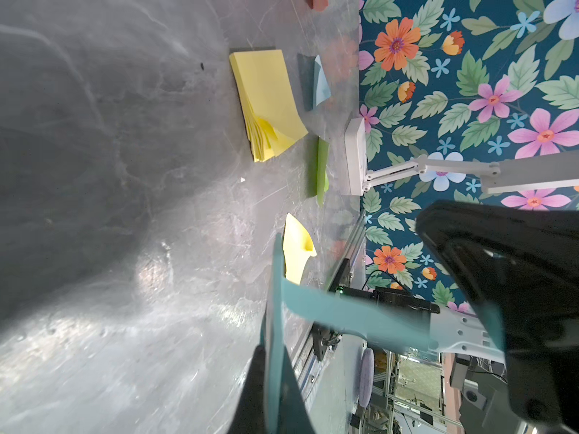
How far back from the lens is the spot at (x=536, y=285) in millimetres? 105 millimeters
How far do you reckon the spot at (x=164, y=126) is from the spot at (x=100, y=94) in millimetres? 32 millimeters
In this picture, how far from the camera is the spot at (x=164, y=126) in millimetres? 131 millimeters
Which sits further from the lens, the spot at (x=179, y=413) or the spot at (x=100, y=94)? The spot at (x=179, y=413)
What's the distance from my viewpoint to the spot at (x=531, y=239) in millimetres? 88 millimeters
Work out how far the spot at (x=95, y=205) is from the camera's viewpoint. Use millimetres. 103 millimeters
